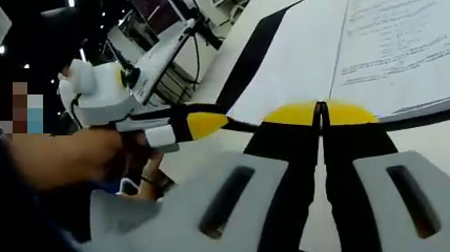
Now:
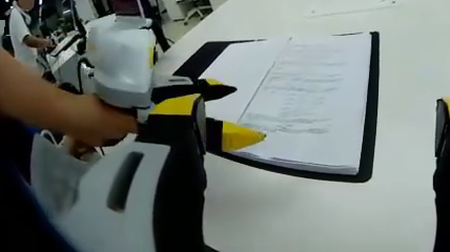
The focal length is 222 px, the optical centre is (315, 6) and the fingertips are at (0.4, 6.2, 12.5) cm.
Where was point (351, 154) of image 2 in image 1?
out of view
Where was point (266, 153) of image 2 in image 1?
[388, 108]
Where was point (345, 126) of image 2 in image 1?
out of view
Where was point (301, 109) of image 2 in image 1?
[404, 39]
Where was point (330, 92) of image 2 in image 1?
[430, 8]
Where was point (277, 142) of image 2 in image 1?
[394, 88]
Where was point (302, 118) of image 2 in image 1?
[410, 48]
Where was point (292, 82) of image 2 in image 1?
[379, 15]
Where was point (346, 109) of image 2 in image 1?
out of view
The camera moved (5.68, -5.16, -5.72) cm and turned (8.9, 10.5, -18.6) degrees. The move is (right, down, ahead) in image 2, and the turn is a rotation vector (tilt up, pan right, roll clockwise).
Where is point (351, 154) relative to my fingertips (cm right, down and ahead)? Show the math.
Match in image 1: out of view, so can't triangulate
Estimated depth ≈ 20.9 cm
Right of the camera ≈ 4.1 cm
Down from the camera ≈ 16.8 cm
Offset = (right, down, depth) − fingertips = (4.1, 16.8, 20.9) − (0.4, 6.2, 12.5) = (3.7, 10.6, 8.4) cm
Between the fingers? no
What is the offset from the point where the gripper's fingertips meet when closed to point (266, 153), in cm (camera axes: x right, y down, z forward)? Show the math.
Match in image 1: (388, 108)
Lens distortion: too large to triangulate
Estimated depth ≈ 22.9 cm
Right of the camera ≈ -6.2 cm
Down from the camera ≈ 18.4 cm
Offset = (right, down, depth) − fingertips = (-6.2, 18.4, 22.9) − (0.4, 6.2, 12.5) = (-6.6, 12.2, 10.4) cm
Between the fingers? no
